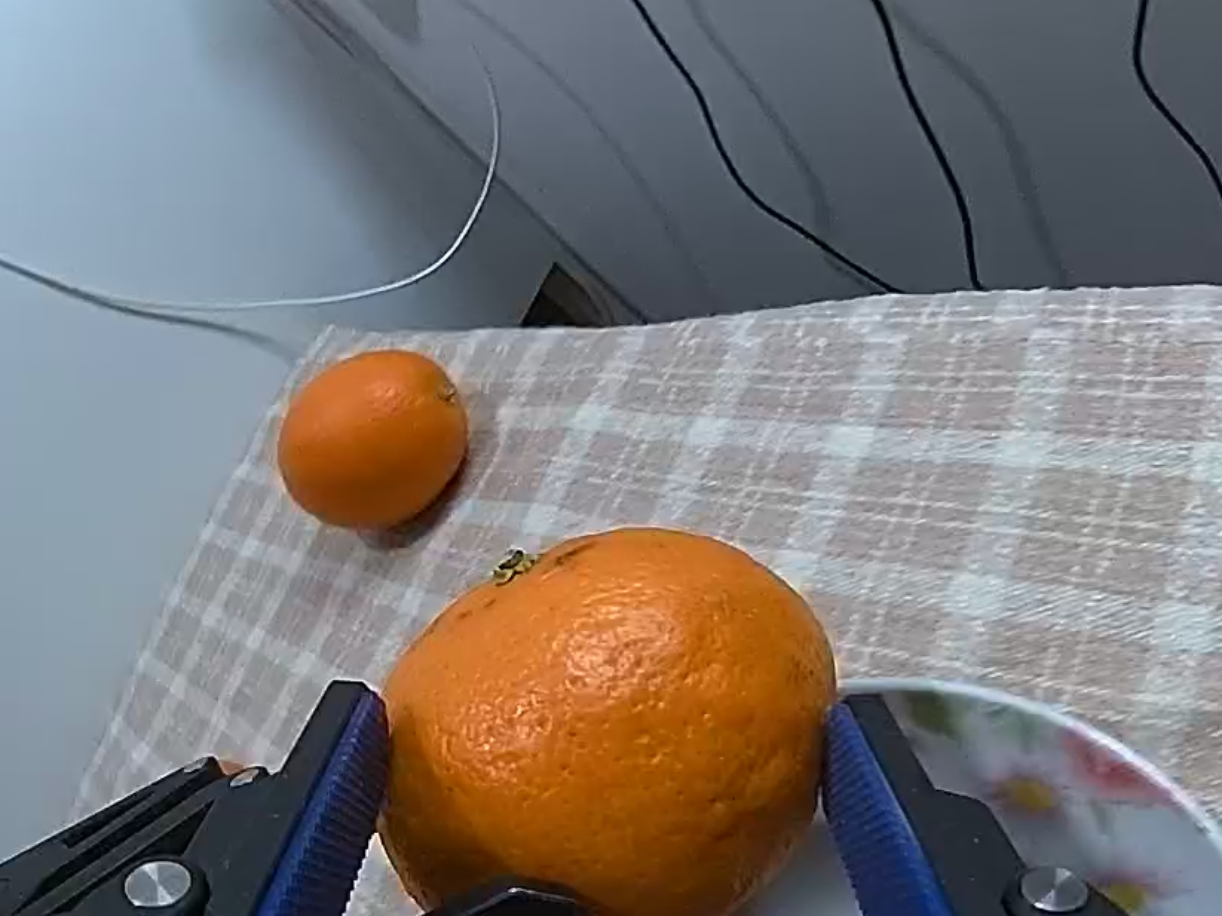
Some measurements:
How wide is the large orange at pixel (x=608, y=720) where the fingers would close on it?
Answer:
0.061 m
